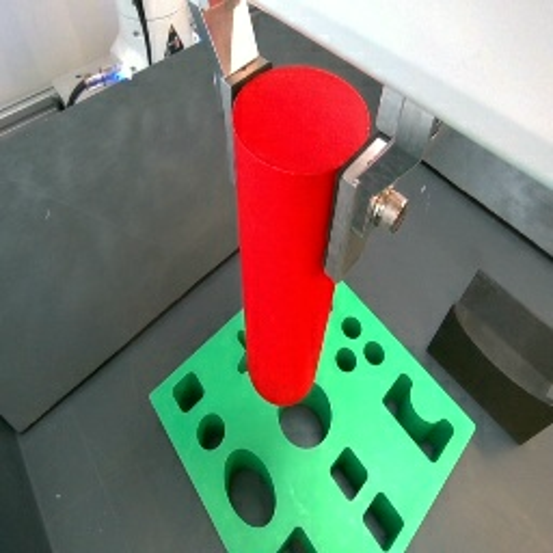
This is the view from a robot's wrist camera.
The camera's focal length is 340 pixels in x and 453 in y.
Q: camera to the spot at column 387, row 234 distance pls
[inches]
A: 20.0 in
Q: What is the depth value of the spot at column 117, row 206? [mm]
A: 396 mm
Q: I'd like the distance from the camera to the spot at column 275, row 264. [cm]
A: 14.3 cm
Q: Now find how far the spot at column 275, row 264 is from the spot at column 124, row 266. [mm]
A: 313 mm
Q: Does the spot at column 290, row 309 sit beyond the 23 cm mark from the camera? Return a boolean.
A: false
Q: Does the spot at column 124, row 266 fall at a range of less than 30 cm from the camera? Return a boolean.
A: false
